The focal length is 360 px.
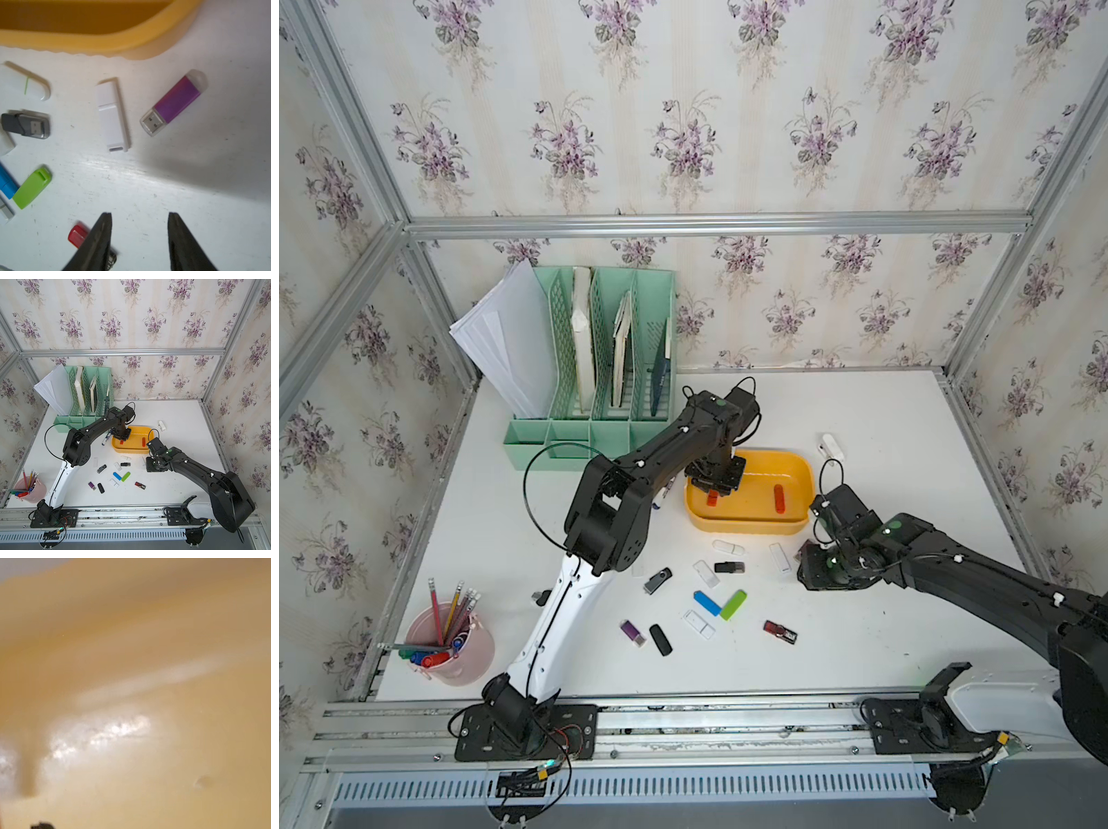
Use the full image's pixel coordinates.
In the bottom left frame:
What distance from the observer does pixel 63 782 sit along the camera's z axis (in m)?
0.11

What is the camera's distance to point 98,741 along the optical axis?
106 mm

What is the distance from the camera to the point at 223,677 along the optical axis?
0.351 ft

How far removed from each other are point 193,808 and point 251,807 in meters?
0.02

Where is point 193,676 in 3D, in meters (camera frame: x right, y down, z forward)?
(0.013, -0.004, 0.104)

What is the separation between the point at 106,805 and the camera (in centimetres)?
11.8

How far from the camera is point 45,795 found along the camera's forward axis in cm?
11.0

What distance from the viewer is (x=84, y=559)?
3.25 inches

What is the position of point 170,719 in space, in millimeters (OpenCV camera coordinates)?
(8, 6, 109)

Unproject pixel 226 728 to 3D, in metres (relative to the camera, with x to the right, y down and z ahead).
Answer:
(0.021, 0.008, 0.116)

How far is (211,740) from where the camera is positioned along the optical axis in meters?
0.12

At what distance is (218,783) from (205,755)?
1.1 centimetres

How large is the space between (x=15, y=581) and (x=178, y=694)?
0.166ft

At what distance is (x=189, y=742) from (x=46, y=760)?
39 mm

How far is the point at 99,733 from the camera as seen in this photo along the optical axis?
0.10m

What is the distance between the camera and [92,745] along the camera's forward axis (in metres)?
0.11
